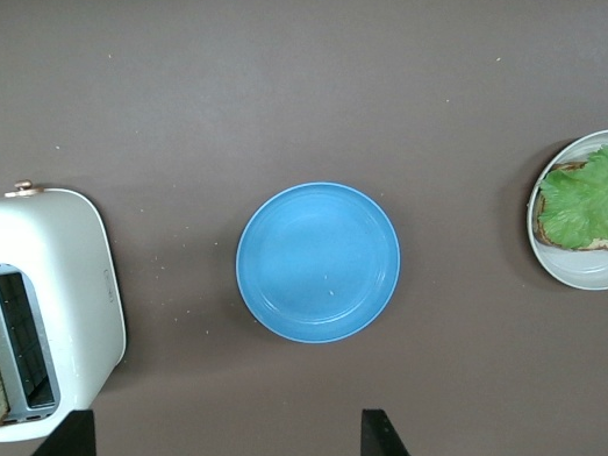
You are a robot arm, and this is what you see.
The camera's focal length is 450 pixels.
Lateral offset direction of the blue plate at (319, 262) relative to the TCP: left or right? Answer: Hmm, right.
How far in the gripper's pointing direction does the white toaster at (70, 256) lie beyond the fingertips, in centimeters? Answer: 26.1 cm in the pointing direction.
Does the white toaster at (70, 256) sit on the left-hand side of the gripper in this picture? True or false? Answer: True.
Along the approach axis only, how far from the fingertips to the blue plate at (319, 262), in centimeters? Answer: Approximately 39.5 cm.
